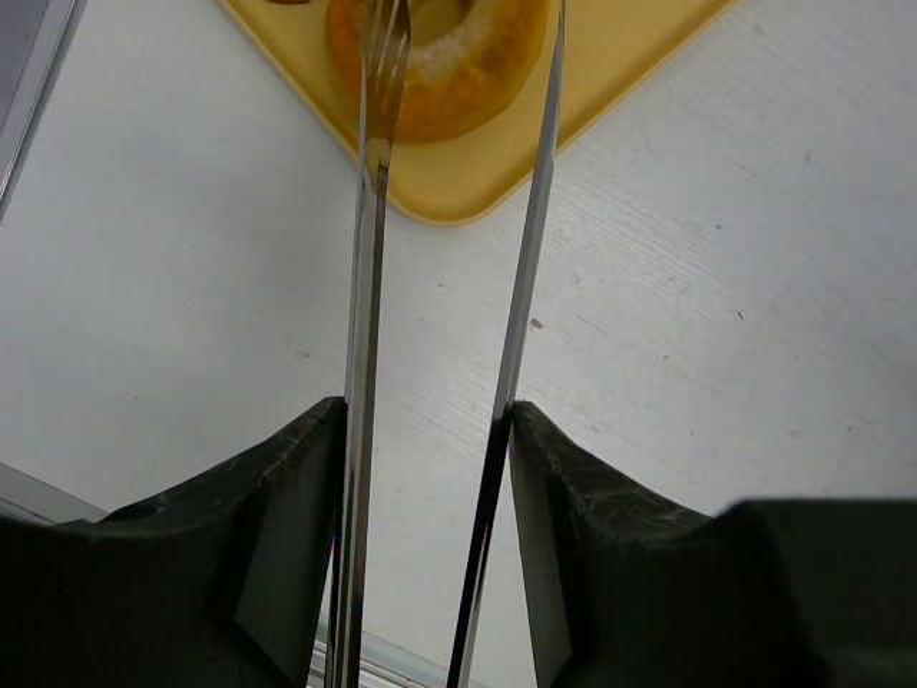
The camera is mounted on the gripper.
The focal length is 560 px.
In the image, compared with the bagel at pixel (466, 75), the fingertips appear lower.
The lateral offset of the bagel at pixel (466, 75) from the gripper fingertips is 1.2 cm right.
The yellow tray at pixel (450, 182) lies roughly 15.1 cm from the fingertips.
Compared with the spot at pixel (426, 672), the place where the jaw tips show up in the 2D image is higher.
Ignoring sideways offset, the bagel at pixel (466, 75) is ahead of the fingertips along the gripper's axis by 14.3 cm.
